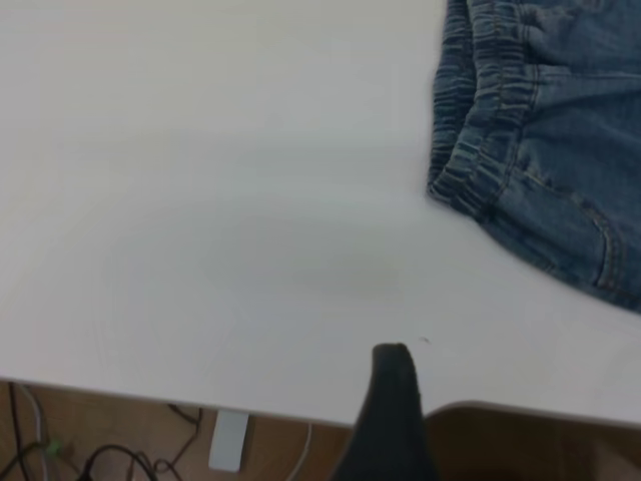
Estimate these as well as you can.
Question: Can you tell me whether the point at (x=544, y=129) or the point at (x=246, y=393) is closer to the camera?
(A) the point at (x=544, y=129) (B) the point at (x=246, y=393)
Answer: B

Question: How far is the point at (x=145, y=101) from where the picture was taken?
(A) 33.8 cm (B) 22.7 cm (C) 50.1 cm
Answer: C

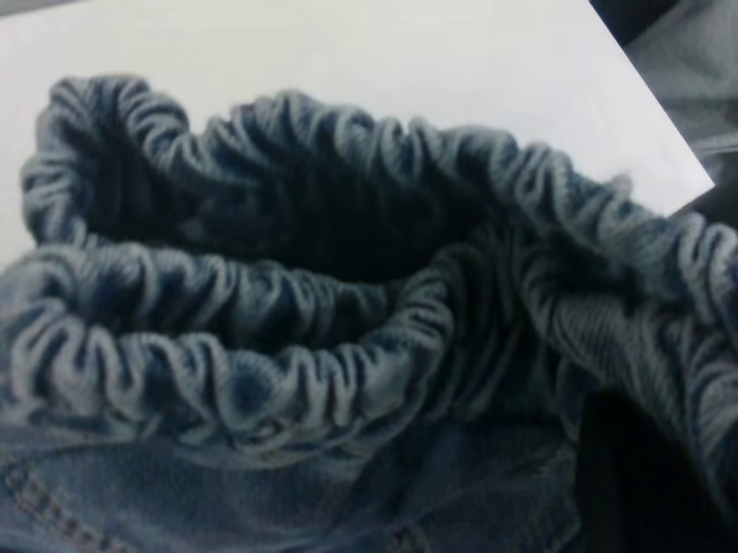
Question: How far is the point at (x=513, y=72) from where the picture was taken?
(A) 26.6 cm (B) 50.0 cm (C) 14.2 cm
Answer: B

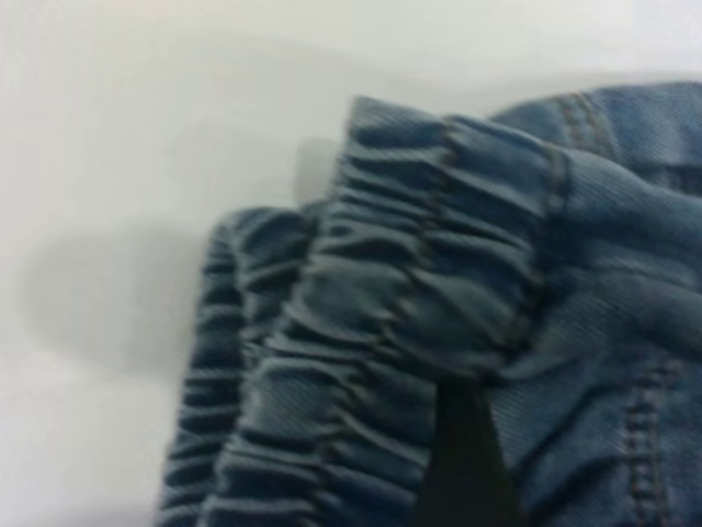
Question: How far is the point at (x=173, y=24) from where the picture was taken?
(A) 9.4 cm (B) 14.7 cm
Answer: B

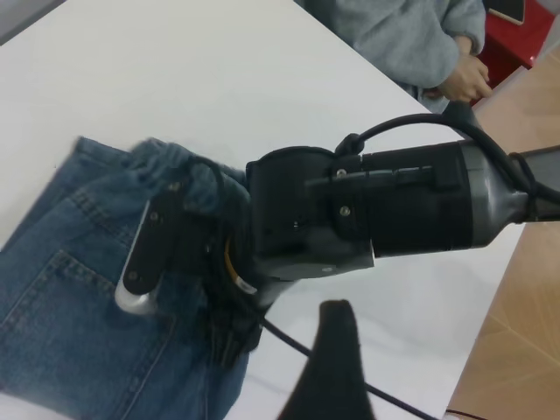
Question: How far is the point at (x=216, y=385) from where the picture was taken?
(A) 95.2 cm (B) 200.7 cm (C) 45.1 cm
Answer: C

